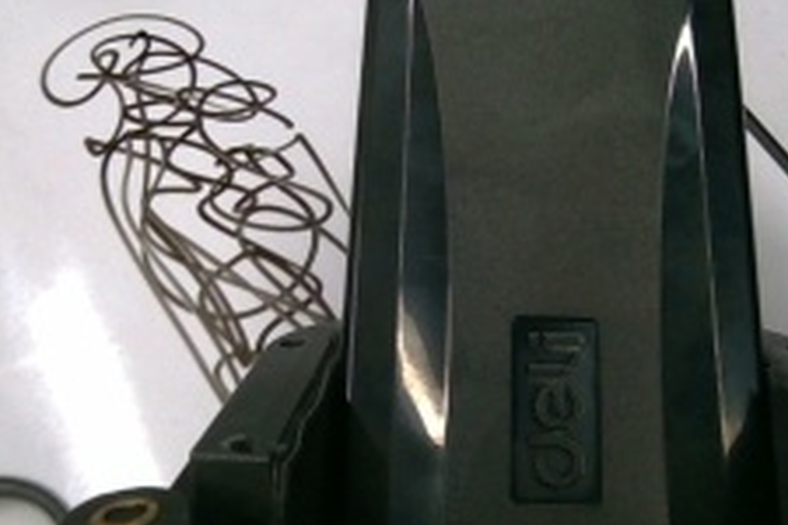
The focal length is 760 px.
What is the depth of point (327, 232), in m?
0.160
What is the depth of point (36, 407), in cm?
15.0
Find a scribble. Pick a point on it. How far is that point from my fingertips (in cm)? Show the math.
Where the fingertips would meet: at (517, 366), depth: about 11.2 cm
Scribble: at (225, 201), depth: about 16.4 cm
Ahead = object depth - fingertip depth = 16.4 - 11.2 = 5.2 cm
Right of the fingertips: about -5.9 cm
Down from the fingertips: about -3.2 cm
Straight-line distance = sqrt(ahead^2 + right^2 + down^2) = sqrt(5.2^2 + (-5.9)^2 + (-3.2)^2) = 8.5 cm
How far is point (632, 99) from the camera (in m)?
0.082
